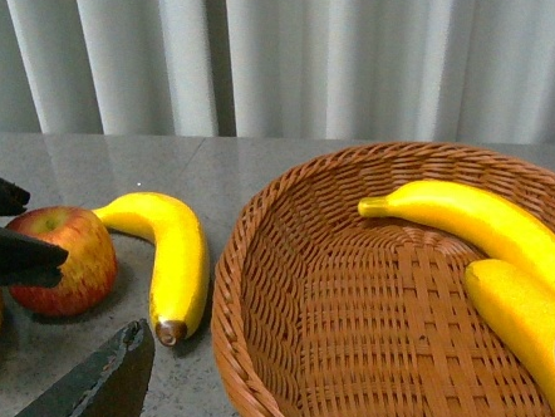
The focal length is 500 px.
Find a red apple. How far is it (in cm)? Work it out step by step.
Position in the image: (70, 227)
Opposite edges: (61, 206), (65, 315)
Apparent size = sqrt((65 - 61)^2 + (315 - 206)^2) = 109 px
Real size ≈ 7.4 cm
Distance = focal length * real size / apparent size = 500 * 7.4 / 109 = 33.9 cm
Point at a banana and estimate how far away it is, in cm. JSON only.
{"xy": [161, 219], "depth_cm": 38.3}
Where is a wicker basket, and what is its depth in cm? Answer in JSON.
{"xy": [367, 376], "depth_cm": 27.9}
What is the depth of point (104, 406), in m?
0.079
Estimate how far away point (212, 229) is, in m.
0.439
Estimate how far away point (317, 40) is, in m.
0.597
